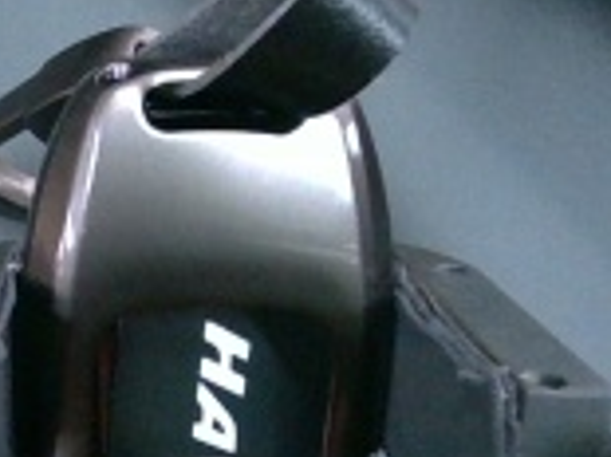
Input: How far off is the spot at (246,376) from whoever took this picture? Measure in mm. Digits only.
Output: 85
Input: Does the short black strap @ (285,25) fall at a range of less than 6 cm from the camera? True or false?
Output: false
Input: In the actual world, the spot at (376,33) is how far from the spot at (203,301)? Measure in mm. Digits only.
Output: 29
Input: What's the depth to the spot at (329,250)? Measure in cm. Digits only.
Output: 8.6
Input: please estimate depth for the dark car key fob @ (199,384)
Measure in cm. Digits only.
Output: 8.4
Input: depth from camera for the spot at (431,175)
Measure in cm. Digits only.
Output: 14.2
